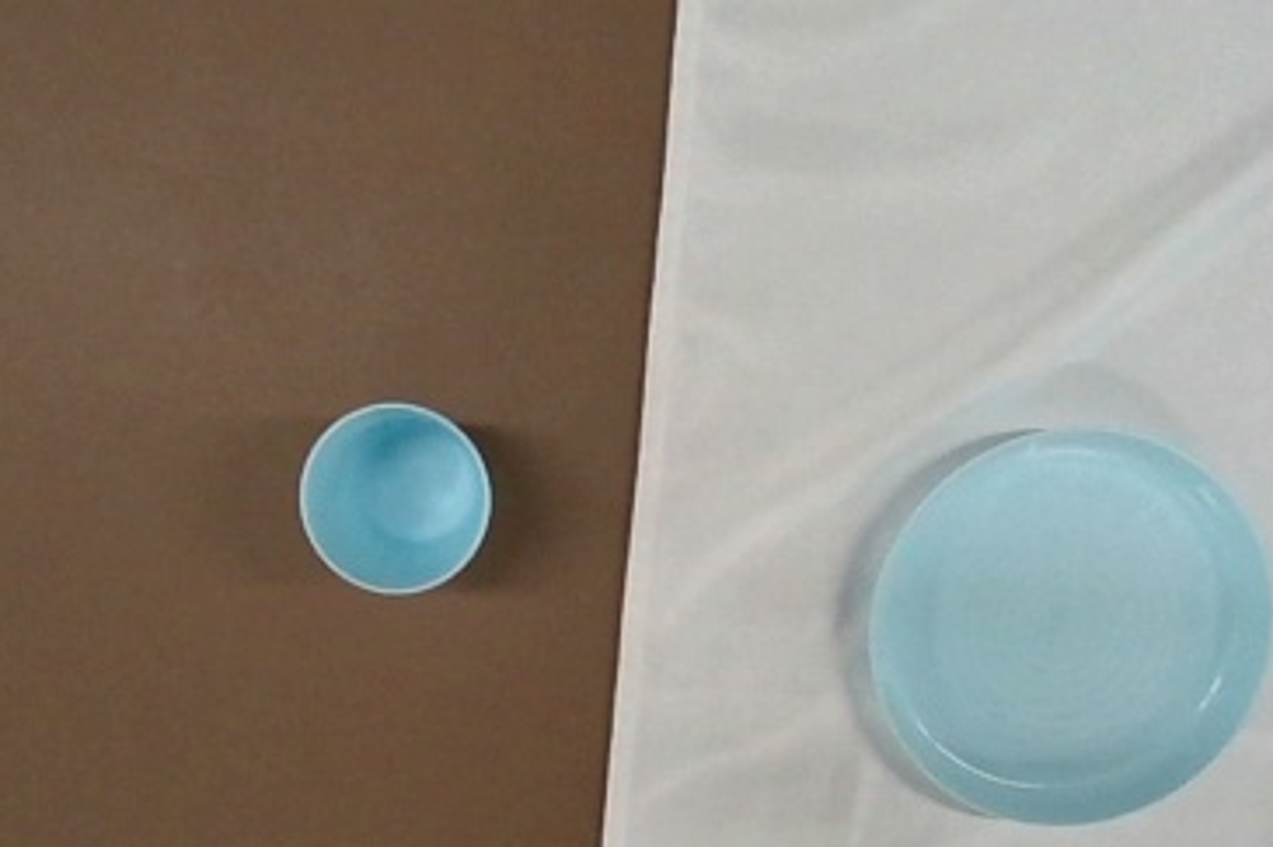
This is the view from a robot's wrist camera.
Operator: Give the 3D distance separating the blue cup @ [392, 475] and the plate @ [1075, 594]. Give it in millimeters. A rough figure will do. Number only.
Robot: 320
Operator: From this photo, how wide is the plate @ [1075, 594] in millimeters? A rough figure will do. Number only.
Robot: 185
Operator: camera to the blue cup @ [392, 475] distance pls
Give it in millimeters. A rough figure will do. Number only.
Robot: 619
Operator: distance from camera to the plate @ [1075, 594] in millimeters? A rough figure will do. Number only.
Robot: 624
